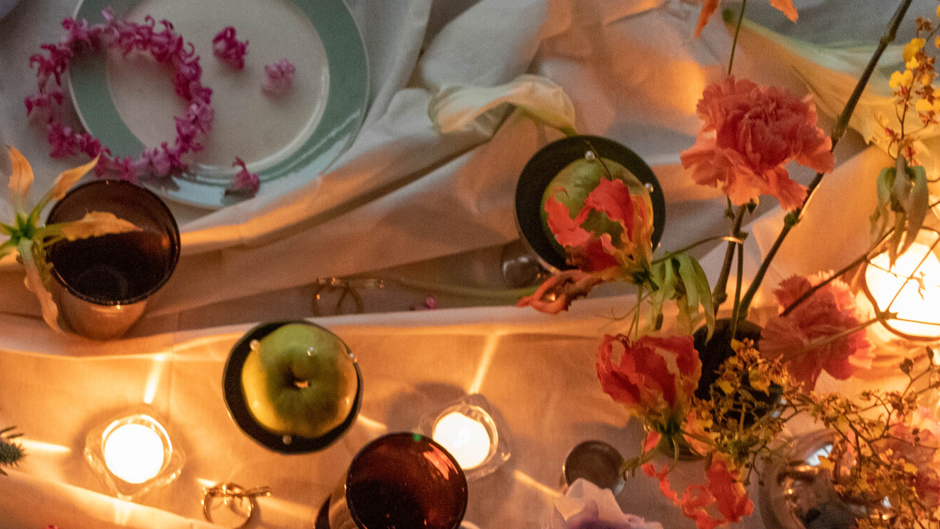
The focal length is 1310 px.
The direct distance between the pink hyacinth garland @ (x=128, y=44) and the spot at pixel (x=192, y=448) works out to 30.0 cm.
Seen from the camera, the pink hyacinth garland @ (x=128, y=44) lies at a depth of 94.4 cm.
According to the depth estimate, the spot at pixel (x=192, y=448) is 89.8 cm from the camera.
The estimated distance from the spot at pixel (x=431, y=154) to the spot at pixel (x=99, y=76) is 24.6 cm.
